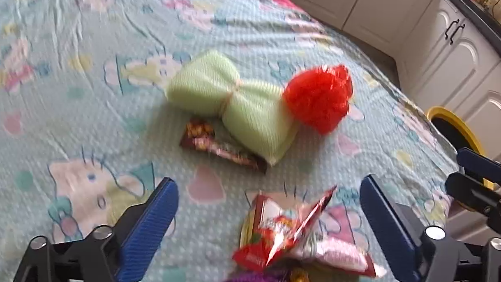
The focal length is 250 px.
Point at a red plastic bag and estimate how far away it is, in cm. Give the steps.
Position in the image: (317, 96)
Opposite edges: (298, 74), (346, 114)
Size in the image = √((346 − 298)² + (114 − 74)²) = 62 px
True size ≈ 6.3 cm
Distance from the camera = focal length × true size / size in the image = 250 × 6.3 / 62 = 25.4 cm
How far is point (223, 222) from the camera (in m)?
0.189
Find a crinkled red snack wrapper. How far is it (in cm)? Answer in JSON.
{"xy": [278, 228], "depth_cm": 15.5}
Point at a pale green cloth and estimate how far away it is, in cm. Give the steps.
Position in the image: (207, 87)
Opposite edges: (182, 68), (294, 137)
Size in the image = √((294 − 182)² + (137 − 68)²) = 132 px
True size ≈ 12.9 cm
Distance from the camera = focal length × true size / size in the image = 250 × 12.9 / 132 = 24.4 cm
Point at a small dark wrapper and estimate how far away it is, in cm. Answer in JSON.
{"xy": [198, 137], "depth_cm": 22.1}
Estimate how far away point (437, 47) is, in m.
1.028
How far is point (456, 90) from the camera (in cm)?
79.3
